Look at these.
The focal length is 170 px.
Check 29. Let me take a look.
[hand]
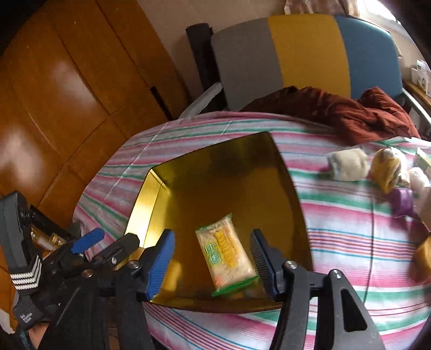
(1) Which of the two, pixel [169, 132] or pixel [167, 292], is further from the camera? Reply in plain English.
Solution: Probably pixel [169, 132].
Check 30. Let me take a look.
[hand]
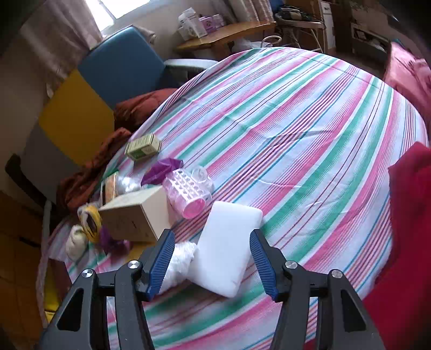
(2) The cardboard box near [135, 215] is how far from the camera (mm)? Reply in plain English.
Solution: About 170 millimeters from the camera.
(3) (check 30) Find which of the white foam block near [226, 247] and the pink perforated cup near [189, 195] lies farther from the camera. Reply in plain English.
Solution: The more distant is the pink perforated cup.
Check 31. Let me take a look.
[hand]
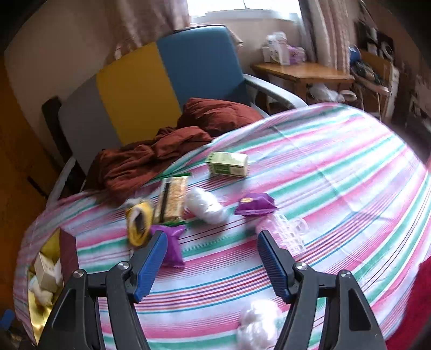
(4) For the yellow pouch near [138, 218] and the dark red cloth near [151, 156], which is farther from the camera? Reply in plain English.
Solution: The dark red cloth is further away.
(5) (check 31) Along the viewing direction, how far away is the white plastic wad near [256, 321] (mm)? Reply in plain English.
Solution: It's 125 millimeters away.
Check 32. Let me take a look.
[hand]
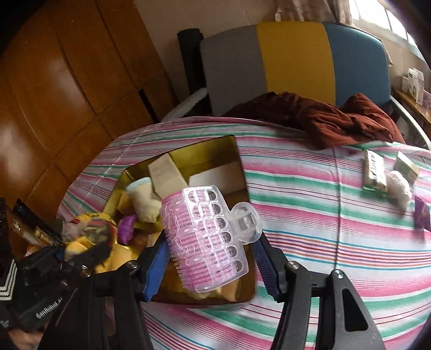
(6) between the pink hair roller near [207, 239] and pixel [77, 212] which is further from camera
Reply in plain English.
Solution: The farther one is pixel [77, 212].
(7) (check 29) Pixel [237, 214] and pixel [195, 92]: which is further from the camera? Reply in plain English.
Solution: Pixel [195, 92], it's more distant.
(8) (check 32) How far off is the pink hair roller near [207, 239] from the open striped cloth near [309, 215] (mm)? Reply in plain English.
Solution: approx 179 millimeters
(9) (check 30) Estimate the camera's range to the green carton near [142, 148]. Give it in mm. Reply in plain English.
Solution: The depth is 290 millimeters.
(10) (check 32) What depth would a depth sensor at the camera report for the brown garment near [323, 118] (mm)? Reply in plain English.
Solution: It's about 265 millimeters away.
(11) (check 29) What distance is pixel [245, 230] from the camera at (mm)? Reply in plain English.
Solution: Roughly 237 millimeters.
